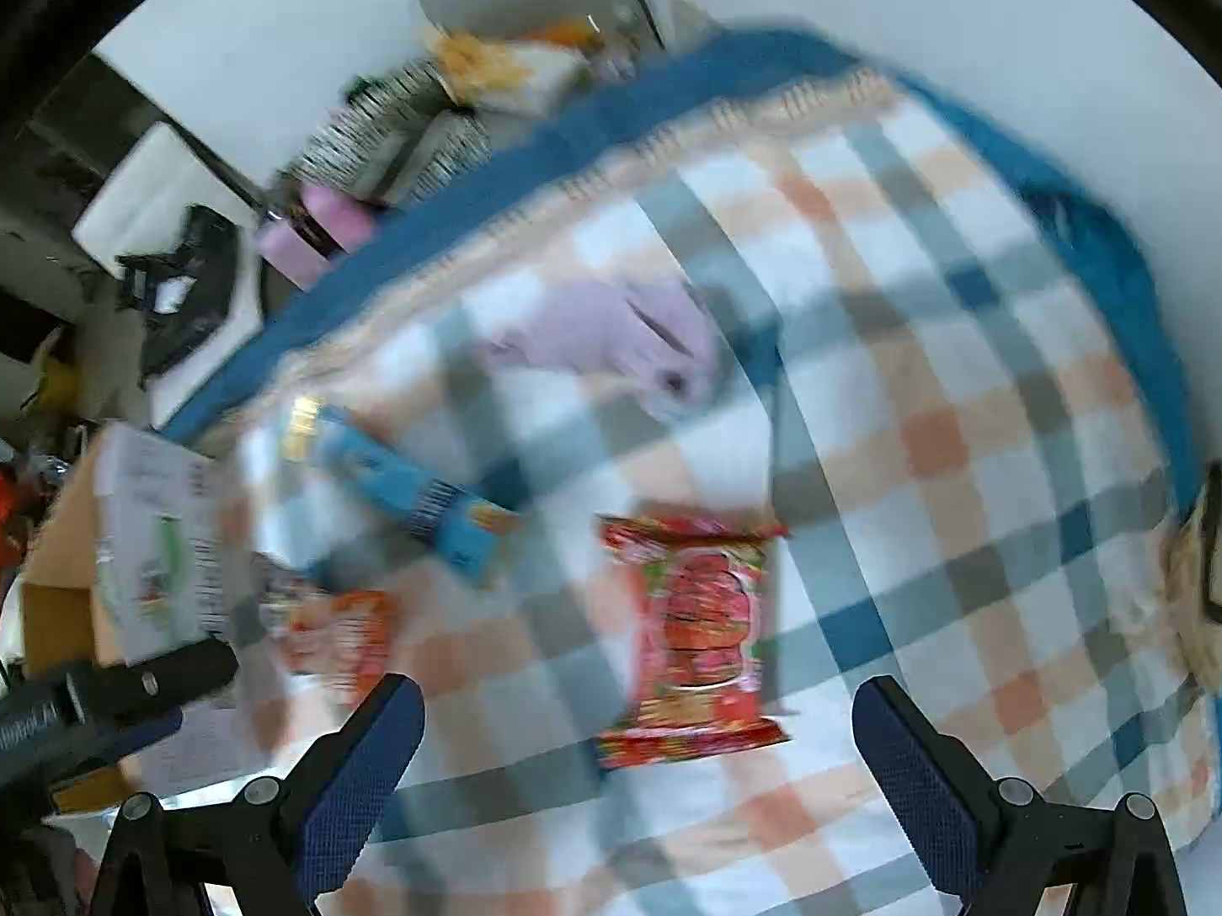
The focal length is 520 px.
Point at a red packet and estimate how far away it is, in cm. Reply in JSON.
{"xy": [693, 568], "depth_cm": 22.7}
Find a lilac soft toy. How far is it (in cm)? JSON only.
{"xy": [647, 332], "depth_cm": 24.1}
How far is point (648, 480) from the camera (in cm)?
24.3
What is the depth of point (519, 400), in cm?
26.3
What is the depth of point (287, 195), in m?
0.717
